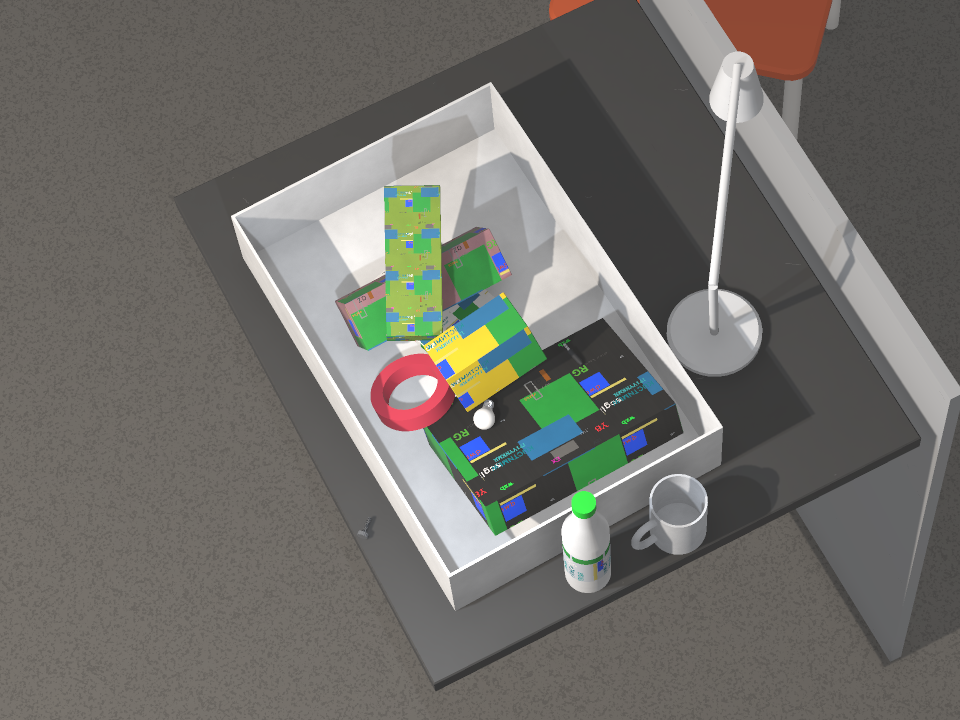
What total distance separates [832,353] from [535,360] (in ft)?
1.365

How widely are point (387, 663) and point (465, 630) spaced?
3.125ft

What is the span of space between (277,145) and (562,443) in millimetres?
1543

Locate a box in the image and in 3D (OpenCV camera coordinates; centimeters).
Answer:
(556, 428), at (9.8, 8.8, 351.7)

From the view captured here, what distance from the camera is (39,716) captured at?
14.589ft

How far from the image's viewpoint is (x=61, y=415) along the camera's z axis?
4.679 meters

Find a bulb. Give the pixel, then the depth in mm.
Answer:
(485, 415), 3528 mm

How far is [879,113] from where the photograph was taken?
4841mm

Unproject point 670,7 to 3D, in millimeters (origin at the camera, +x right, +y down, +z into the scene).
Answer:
(269, -498, 3872)

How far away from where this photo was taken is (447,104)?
12.206 feet

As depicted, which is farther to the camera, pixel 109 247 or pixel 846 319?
pixel 109 247

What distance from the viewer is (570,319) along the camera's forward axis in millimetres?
3700

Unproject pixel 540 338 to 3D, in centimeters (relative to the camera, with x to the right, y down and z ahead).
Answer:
(8.1, -2.9, 369.0)

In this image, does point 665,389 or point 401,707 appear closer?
point 665,389

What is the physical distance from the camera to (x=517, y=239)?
12.326ft

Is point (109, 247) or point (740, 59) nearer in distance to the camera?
point (740, 59)

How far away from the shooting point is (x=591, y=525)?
336.9 centimetres

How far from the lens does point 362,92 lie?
492.2 centimetres

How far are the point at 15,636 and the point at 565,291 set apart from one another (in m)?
1.303
